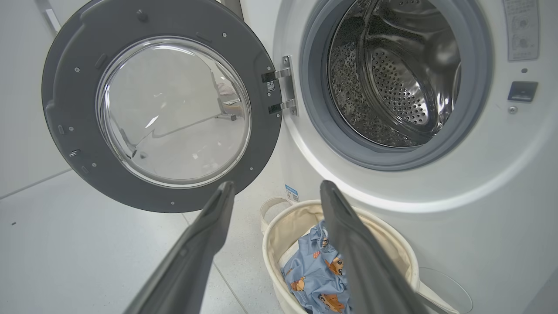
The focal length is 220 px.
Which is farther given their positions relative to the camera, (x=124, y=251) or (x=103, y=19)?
(x=124, y=251)

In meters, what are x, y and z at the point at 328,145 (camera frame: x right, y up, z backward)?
(0.126, 0.025, -0.523)

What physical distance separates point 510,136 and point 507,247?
0.165m

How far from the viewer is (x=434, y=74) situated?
56.9cm

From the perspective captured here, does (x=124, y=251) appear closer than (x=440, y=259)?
No

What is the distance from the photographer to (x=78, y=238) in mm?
940

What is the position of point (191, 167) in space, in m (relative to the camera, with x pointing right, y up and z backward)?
(-0.197, -0.028, -0.494)

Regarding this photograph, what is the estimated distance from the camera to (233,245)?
742 millimetres

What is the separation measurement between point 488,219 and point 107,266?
108.6 cm

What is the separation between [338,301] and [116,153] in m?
0.510

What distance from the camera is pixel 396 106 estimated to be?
69.2 centimetres

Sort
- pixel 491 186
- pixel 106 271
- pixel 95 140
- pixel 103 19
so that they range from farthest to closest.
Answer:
1. pixel 106 271
2. pixel 95 140
3. pixel 103 19
4. pixel 491 186

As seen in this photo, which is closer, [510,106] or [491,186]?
[510,106]

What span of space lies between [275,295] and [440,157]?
1.657 feet

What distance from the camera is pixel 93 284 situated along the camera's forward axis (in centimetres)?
69.6

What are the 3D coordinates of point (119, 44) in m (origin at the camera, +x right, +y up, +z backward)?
(-0.269, 0.190, -0.358)

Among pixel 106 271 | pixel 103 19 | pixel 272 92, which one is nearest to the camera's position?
pixel 103 19

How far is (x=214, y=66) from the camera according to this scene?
426 mm

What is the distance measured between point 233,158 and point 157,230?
624 millimetres

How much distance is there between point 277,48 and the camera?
48.5cm

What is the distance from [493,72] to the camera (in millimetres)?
241

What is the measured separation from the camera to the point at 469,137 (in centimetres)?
28.9

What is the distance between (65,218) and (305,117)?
139.9 cm
